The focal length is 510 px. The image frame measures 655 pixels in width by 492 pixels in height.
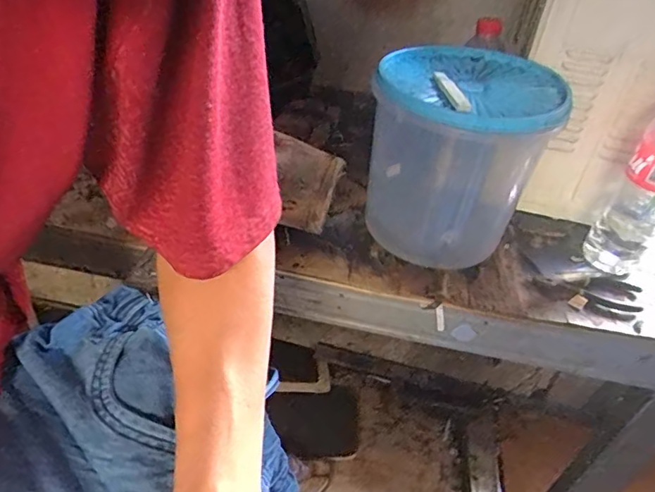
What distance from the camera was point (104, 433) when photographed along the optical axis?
0.327m

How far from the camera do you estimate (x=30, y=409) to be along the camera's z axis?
1.142 feet

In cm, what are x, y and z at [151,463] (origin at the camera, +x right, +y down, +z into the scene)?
(-11.3, 13.9, 32.4)

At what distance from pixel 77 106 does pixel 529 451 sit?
4.695 feet

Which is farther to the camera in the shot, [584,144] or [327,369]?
[327,369]

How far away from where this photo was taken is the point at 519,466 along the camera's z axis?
136.5 cm

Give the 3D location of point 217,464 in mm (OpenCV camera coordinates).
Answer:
(-63, 126, 293)

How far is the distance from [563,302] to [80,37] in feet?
1.690

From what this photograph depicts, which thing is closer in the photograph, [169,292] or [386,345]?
[169,292]

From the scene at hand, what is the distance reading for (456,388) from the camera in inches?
53.84

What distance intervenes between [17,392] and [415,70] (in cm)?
45.4

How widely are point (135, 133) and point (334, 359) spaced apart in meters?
1.163

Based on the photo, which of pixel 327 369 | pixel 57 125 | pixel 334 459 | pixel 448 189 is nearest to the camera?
pixel 57 125

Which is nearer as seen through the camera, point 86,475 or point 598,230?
point 86,475

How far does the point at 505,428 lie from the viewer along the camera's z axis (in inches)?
53.88

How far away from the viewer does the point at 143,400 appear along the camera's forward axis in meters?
0.343

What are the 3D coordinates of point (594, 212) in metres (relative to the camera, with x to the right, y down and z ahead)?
(0.332, -0.042, 0.631)

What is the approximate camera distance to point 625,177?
22.18 inches

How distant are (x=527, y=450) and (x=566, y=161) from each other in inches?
39.85

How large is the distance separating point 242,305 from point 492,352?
1.254ft

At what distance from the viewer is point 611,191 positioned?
0.594 meters

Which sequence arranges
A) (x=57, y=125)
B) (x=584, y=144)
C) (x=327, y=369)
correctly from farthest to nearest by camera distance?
1. (x=327, y=369)
2. (x=584, y=144)
3. (x=57, y=125)

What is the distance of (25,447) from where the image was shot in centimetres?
33.0
